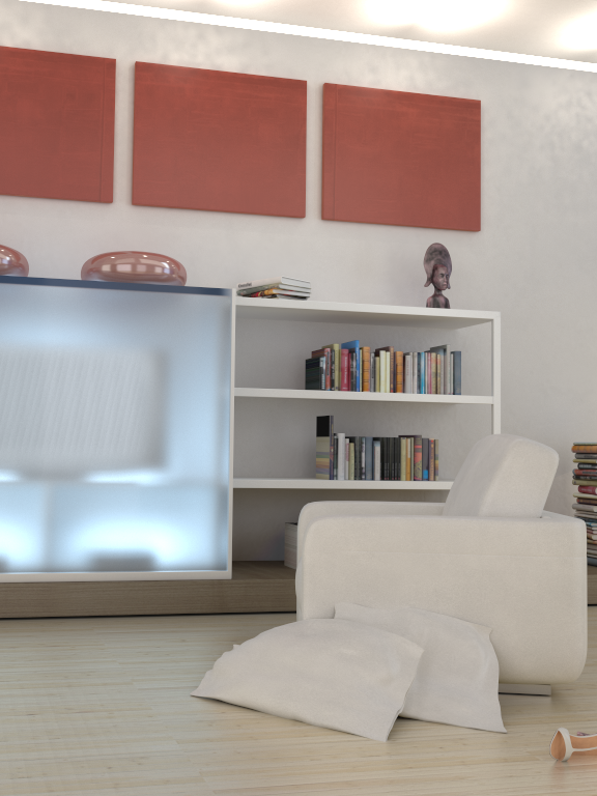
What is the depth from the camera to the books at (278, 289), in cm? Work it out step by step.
Edge pixels: (238, 288), (310, 291)
True size across the line of sight ≈ 39.2 cm
Size in the image = √((310 - 238)² + (291 - 288)²) = 72 px
Focal length ≈ 920 px
Depth = focal length · true size / size in the image = 920 · 39.2 / 72 = 500.9 cm
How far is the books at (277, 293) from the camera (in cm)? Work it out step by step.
Edge pixels: (238, 292), (309, 295)
True size across the line of sight ≈ 38.6 cm
Size in the image = √((309 - 238)² + (295 - 292)²) = 71 px
Depth = focal length · true size / size in the image = 920 · 38.6 / 71 = 500.2 cm
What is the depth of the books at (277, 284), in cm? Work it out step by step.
Edge pixels: (238, 284), (309, 283)
True size across the line of sight ≈ 38.6 cm
Size in the image = √((309 - 238)² + (284 - 283)²) = 71 px
Depth = focal length · true size / size in the image = 920 · 38.6 / 71 = 500.2 cm
